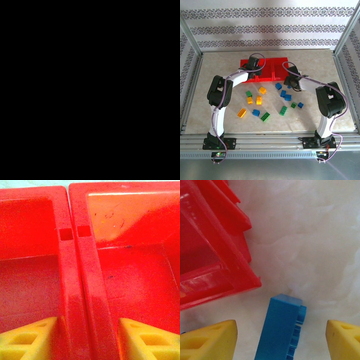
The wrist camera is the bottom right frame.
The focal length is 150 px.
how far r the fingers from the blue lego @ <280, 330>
4mm
